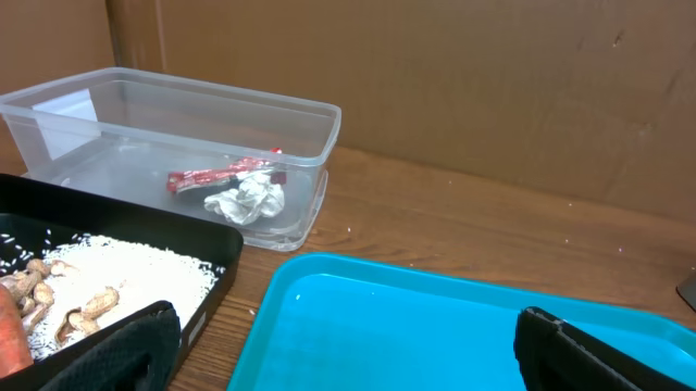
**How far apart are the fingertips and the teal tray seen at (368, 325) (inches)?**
~8.3 inches

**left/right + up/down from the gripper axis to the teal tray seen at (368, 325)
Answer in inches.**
right by 0.6 inches, down by 6.0 inches

